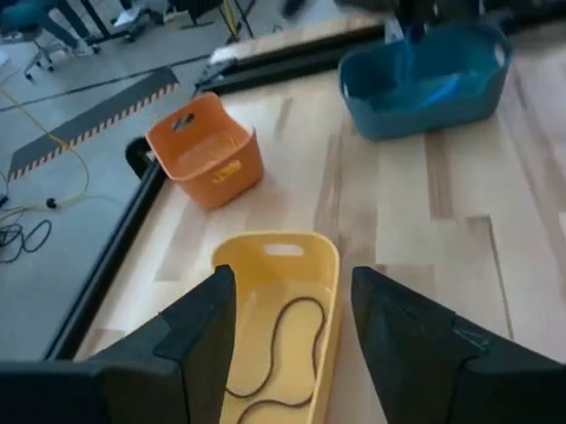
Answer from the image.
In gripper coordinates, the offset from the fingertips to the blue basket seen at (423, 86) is 173mm right, 46mm up and 357mm forward.
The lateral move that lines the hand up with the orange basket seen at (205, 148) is 84mm left.
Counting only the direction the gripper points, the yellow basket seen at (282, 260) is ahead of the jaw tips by 180mm.
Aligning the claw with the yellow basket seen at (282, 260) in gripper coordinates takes 7mm right and 84mm down.
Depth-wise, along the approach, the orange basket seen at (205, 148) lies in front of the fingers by 410mm.
